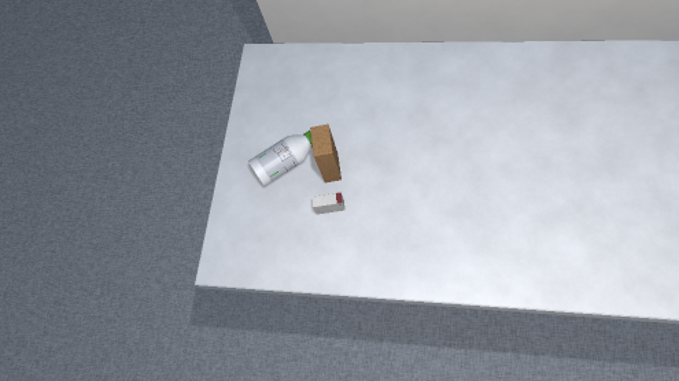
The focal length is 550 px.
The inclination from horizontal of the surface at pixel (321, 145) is 1 deg.
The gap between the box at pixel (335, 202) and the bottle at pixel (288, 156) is 7.4 cm.
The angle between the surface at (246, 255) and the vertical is 90 deg.
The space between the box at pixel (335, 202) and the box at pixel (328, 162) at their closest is 3.8 cm.
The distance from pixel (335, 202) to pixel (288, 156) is 11.9 cm.
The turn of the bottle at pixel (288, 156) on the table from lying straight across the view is 33 deg.
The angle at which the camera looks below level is 66 deg.
